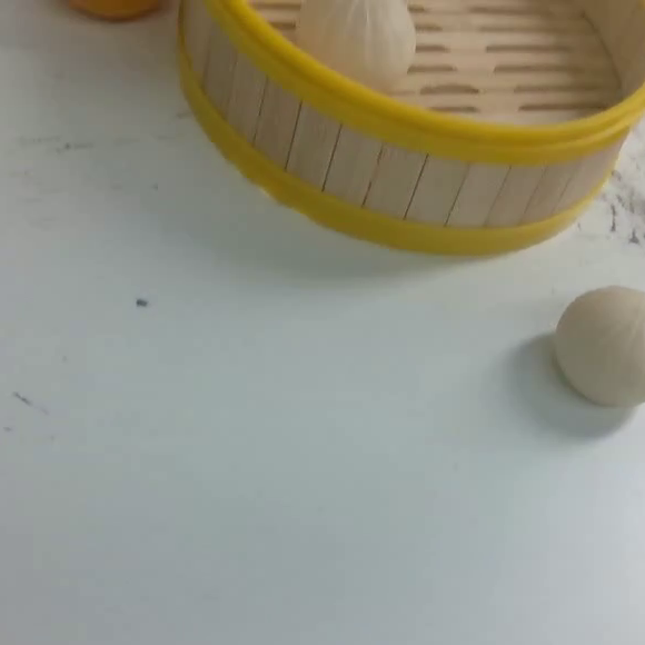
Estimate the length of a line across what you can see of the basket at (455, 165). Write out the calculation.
Real span ≈ 18.8 cm
Opposite edges: (204, 127), (632, 127)
Span in the image = 632 - 204 = 428 px
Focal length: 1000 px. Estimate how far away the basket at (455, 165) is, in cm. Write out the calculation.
Distance from the camera = focal length × real span / span in the image = 1000 × 18.8 / 428 = 43.9 cm
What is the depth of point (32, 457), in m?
0.35
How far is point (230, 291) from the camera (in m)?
0.41
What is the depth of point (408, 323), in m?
0.42
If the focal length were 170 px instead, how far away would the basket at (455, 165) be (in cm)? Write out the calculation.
Distance from the camera = focal length × real span / span in the image = 170 × 18.8 / 428 = 7.5 cm
